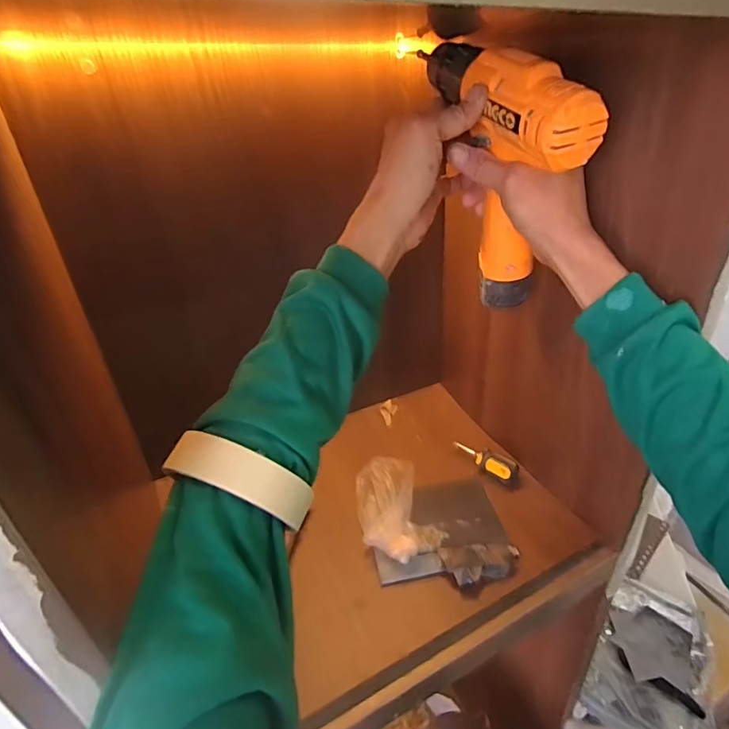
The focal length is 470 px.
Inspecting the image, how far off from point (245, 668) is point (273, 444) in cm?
11.1

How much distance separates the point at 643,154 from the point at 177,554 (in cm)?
39.6

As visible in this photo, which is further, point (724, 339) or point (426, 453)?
point (724, 339)

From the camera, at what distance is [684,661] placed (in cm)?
69.8

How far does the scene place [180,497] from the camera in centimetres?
27.0

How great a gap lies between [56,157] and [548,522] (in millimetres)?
557

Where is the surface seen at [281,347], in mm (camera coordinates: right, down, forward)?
(-50, -11, 300)

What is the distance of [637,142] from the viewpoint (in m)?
0.327

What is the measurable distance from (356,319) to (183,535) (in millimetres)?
163

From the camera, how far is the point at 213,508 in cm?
26.5

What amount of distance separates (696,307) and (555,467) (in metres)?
0.248

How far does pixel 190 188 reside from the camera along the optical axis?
438 mm

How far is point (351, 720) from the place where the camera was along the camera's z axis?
36.3cm

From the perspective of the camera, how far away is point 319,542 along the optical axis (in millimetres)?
503

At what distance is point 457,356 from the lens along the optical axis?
2.128 ft

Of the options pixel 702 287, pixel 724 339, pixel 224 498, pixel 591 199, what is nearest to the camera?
pixel 224 498

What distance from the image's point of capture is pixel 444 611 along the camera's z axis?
418mm

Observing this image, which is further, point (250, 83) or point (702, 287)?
point (250, 83)

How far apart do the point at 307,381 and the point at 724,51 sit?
32.3cm

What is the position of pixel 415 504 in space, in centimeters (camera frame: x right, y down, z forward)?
(6.1, 15.9, 53.9)

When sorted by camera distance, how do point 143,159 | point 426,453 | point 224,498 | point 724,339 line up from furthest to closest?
point 724,339, point 426,453, point 143,159, point 224,498

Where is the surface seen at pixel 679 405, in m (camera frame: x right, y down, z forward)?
(0.209, 0.027, 0.296)

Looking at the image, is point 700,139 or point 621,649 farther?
point 621,649
